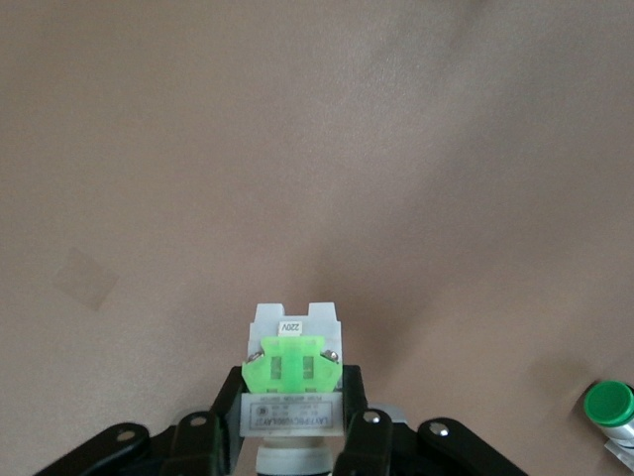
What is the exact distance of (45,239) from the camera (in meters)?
0.201

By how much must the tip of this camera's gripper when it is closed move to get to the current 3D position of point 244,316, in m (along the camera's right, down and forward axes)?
(-0.030, -0.023, 0.039)

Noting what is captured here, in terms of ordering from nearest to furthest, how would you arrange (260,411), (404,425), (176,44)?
(404,425) → (260,411) → (176,44)

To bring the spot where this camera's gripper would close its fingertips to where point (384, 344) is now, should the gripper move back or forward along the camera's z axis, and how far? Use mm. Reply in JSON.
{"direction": "forward", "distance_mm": 40}

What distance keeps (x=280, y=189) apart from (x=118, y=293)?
0.102 metres

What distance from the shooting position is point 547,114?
0.653 ft

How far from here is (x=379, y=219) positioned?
201 millimetres

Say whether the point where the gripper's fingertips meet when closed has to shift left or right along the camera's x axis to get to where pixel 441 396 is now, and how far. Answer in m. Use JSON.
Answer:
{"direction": "right", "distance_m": 0.076}

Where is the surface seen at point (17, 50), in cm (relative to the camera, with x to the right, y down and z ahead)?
(-15.5, -9.9, 19.6)

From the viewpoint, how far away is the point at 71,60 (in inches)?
7.74

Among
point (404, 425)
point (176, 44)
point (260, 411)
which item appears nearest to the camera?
point (404, 425)

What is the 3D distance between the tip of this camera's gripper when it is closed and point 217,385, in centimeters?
6.2

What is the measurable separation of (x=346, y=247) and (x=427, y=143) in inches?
2.70

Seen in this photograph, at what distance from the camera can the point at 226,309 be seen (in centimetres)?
20.3

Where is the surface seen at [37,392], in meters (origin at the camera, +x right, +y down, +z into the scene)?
(-0.152, 0.081, 0.205)

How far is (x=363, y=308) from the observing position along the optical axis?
0.666ft

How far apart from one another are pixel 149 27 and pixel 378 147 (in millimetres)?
134

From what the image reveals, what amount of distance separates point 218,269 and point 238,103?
8.7 centimetres

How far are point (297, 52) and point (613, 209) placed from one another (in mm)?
185

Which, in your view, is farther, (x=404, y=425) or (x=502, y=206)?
(x=502, y=206)

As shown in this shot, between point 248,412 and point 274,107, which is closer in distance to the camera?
point 248,412

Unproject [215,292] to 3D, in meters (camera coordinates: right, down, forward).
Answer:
(-0.055, 0.026, 0.202)

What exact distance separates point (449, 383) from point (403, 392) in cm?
2.5

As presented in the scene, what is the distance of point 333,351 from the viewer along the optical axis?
6.11 inches

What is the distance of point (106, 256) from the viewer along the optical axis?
0.201 m

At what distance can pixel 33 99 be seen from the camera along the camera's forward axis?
0.197 meters

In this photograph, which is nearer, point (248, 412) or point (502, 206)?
point (248, 412)
